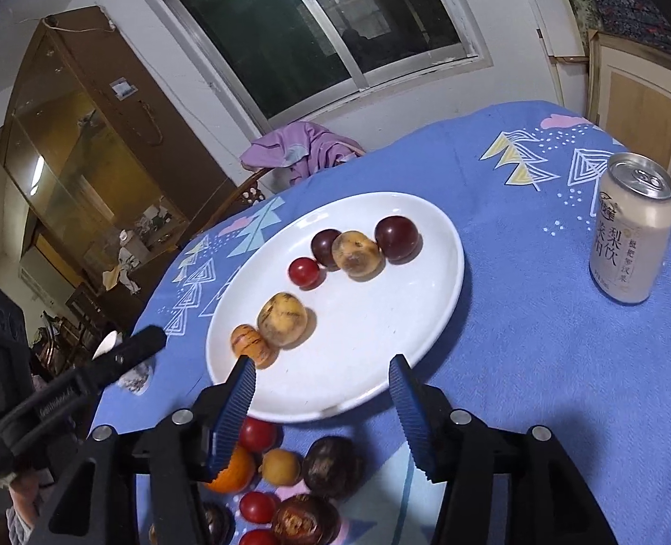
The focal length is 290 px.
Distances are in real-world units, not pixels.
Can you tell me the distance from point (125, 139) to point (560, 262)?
4.298 feet

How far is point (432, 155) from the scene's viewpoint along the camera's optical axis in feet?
1.237

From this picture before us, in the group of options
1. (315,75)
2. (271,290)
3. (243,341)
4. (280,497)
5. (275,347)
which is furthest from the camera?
(315,75)

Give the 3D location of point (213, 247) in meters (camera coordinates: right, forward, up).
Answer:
(-0.244, 0.545, 0.053)

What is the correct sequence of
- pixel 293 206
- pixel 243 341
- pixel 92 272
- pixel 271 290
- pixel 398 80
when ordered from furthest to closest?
pixel 92 272 → pixel 398 80 → pixel 293 206 → pixel 271 290 → pixel 243 341

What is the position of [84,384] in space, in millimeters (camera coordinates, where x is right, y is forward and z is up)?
(-128, 98, -55)

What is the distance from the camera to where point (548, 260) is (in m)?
0.191

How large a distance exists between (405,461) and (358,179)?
374 millimetres

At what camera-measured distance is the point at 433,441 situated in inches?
2.70

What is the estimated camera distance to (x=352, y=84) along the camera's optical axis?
1139 millimetres

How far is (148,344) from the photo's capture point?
154mm

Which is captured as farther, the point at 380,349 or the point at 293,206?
the point at 293,206

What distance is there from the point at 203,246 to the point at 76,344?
3.669 m

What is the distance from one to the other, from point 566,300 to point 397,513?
18.4 cm

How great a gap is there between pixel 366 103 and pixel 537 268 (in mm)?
1165

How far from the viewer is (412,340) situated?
19.4 cm

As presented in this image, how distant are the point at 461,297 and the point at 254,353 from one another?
174 mm

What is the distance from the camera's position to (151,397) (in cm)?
31.6

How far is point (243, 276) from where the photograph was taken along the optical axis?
33.7 centimetres

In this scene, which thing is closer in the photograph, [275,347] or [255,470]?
[255,470]

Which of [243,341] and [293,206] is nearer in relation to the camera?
[243,341]

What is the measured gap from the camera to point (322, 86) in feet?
3.872

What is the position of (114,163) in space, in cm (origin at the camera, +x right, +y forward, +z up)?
(-110.3, 108.3, 57.2)
